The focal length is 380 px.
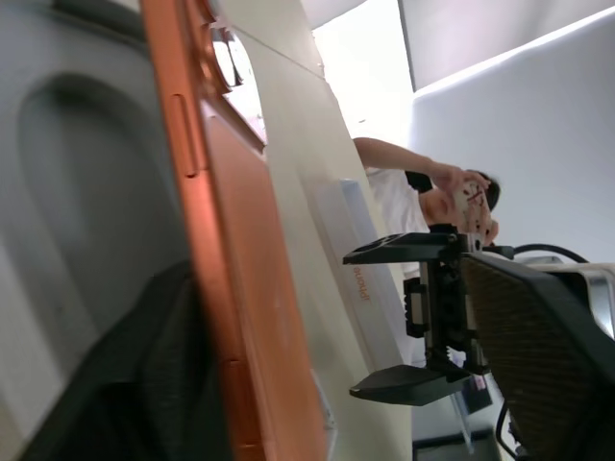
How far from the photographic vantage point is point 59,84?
0.341 ft

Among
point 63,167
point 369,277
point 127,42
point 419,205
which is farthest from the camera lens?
point 419,205

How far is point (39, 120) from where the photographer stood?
0.095 metres

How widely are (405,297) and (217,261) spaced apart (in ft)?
0.657

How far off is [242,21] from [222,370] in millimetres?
297

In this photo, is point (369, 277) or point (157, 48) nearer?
point (157, 48)

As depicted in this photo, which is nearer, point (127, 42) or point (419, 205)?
point (127, 42)

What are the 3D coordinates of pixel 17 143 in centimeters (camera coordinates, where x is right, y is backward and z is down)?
(-6.7, -8.6, -2.1)

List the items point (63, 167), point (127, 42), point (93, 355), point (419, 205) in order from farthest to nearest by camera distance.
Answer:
point (419, 205)
point (127, 42)
point (63, 167)
point (93, 355)

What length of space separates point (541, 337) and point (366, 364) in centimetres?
25.9

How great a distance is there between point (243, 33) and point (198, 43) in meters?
0.235

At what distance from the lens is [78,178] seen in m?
0.100

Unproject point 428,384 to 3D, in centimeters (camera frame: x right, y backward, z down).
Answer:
(6.4, -20.1, 8.1)

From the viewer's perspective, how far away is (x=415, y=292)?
0.817 feet

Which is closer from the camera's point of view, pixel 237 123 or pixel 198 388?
pixel 198 388

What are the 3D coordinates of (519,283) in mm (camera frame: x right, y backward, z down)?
(42, -75, 10)

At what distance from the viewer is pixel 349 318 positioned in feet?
1.025

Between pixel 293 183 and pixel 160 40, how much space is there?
21.5 cm

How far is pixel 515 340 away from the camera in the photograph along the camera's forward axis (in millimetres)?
75

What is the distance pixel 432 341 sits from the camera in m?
0.234

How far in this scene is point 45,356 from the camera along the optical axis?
7.7 centimetres

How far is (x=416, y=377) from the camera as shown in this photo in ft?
0.675
